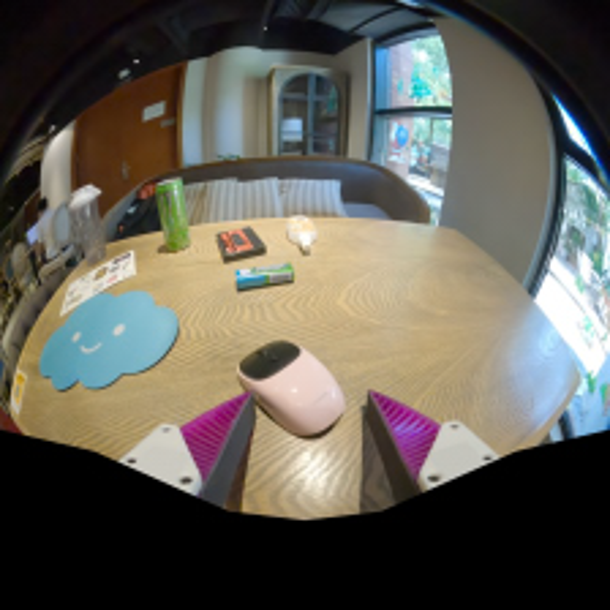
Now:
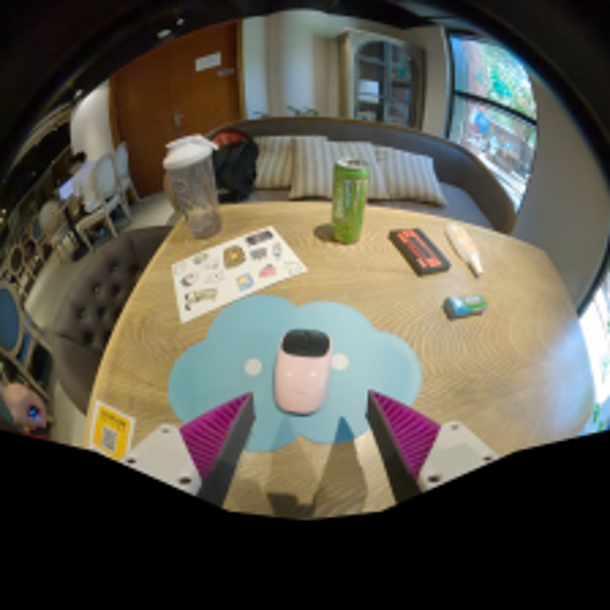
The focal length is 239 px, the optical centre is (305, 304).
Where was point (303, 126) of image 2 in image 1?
[218, 170]
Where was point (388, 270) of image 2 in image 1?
[197, 263]
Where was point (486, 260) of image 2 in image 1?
[333, 239]
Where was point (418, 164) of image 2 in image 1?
[320, 189]
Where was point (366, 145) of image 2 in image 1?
[271, 181]
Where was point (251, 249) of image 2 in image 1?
[113, 266]
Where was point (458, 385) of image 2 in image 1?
[219, 350]
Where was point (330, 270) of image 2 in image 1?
[151, 271]
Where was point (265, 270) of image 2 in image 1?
[112, 278]
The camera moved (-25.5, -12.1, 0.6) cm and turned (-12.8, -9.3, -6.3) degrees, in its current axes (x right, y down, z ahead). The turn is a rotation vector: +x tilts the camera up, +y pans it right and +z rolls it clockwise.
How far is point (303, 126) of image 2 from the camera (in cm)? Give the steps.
Match in image 1: (218, 170)
Lens distortion: too large to triangulate
Depth ≈ 113.5 cm
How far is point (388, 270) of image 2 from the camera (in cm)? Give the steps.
Match in image 1: (197, 263)
Lens distortion: too large to triangulate
Depth ≈ 38.3 cm
